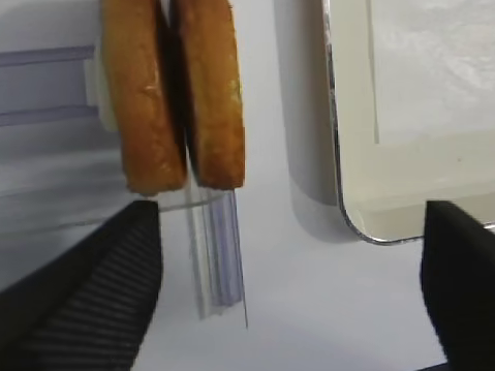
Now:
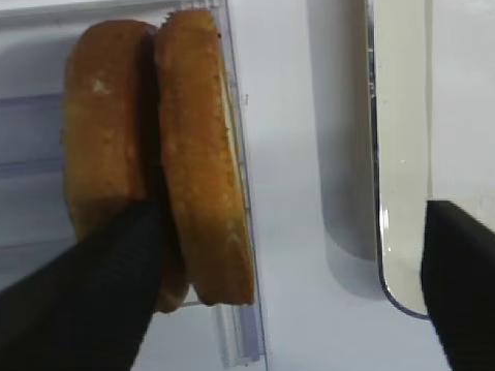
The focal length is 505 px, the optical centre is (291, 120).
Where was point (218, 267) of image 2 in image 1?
[224, 122]
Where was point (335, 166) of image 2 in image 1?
[298, 117]
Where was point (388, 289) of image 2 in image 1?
[348, 218]
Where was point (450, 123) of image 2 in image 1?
[390, 78]
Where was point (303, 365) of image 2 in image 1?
[274, 312]
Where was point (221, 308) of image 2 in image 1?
[199, 255]
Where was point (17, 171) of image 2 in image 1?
[12, 119]
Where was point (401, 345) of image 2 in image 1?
[361, 288]
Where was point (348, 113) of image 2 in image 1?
[308, 70]
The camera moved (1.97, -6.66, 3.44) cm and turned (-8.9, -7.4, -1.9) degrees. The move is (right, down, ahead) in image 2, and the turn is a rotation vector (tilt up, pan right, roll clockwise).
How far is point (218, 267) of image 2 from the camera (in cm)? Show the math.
In image 1: (224, 122)
Lens distortion: small
Without the rotation = (224, 122) rotated by (8.9, 7.4, 1.9) degrees = (291, 42)
Shift in y = 42 - 267 = -225 px
Pixels from centre = 42 - 120 = -78 px
Depth = (focal length * move down - pixels from centre * move ahead) / shift = (505 * (-6.66) - (-78) * 3.44) / (-225) = (-3363.3 - (-268.32)) / (-225) = -3094.98 / (-225) = 13.8 cm
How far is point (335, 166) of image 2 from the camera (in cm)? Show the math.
In image 1: (298, 117)
Lens distortion: small
Without the rotation = (298, 117) rotated by (8.9, 7.4, 1.9) degrees = (366, 39)
Shift in y = 39 - 166 = -127 px
Pixels from centre = 39 - 120 = -81 px
Depth = (focal length * move down - pixels from centre * move ahead) / shift = (505 * (-6.66) - (-81) * 3.44) / (-127) = (-3363.3 - (-278.64)) / (-127) = -3084.66 / (-127) = 24.3 cm
